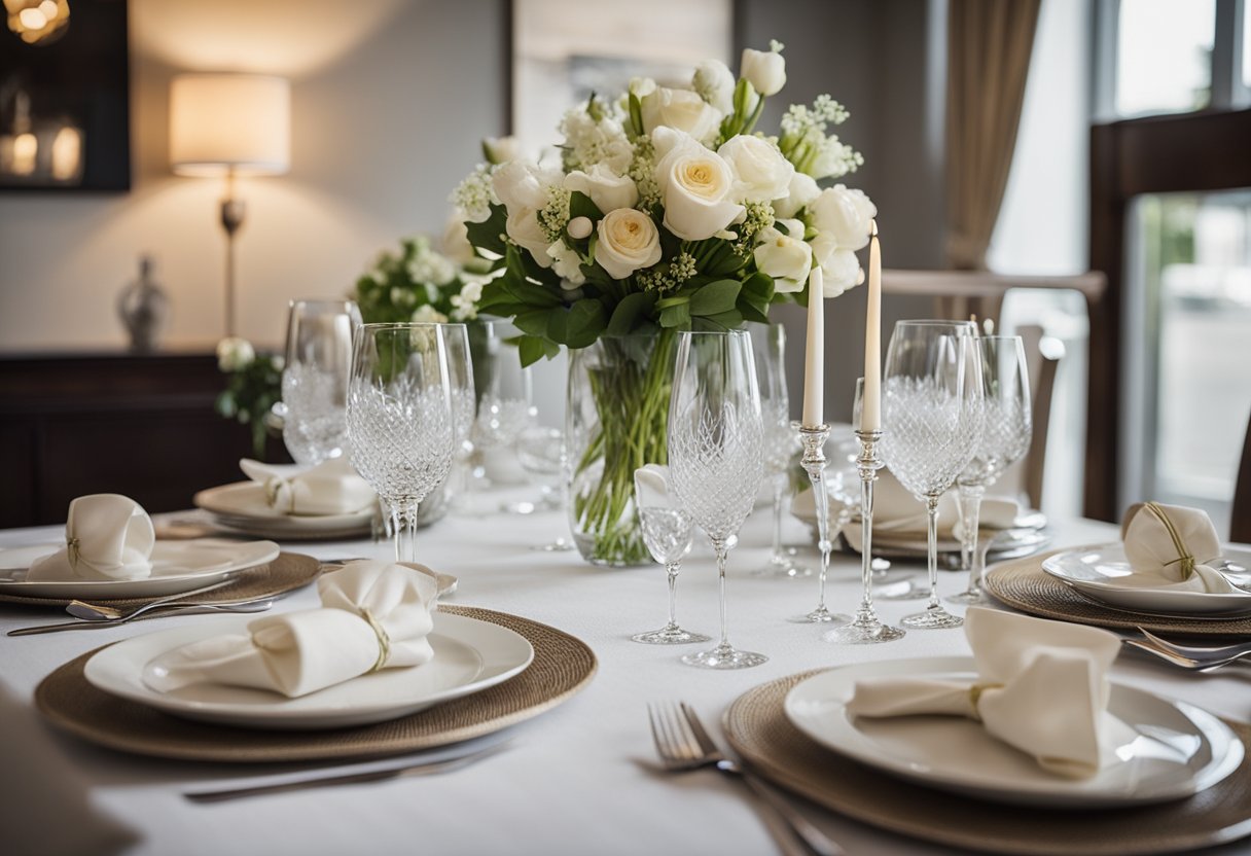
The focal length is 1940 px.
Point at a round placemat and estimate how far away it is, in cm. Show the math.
Pixel: (365, 741)
Edge pixels: (58, 726), (591, 677)
Size in pixels = sqrt((591 - 58)^2 + (726 - 677)^2) = 535 px
Real size: about 33.3 cm
Distance from the camera = focal length * real size / size in pixels = 1940 * 33.3 / 535 = 120.8 cm
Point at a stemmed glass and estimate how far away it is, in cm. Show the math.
Pixel: (716, 453)
Edge pixels: (713, 333), (723, 666)
Size in pixels = sqrt((723 - 713)^2 + (666 - 333)^2) = 333 px
Real size: about 24.1 cm
Distance from the camera = focal length * real size / size in pixels = 1940 * 24.1 / 333 = 140.4 cm
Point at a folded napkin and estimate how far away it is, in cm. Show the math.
Pixel: (317, 638)
Edge pixels: (149, 686), (434, 601)
Size in pixels = sqrt((434 - 149)^2 + (686 - 601)^2) = 297 px
Real size: about 19.2 cm
Distance from the camera = focal length * real size / size in pixels = 1940 * 19.2 / 297 = 125.4 cm
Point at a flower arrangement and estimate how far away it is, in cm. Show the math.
Pixel: (658, 249)
Edge pixels: (575, 538), (782, 58)
Size in pixels = sqrt((782 - 575)^2 + (538 - 58)^2) = 523 px
Real size: about 46.6 cm
Distance from the camera = focal length * real size / size in pixels = 1940 * 46.6 / 523 = 172.9 cm
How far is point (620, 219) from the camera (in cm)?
165.7
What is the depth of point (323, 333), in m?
1.921
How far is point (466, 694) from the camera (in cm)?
124.4
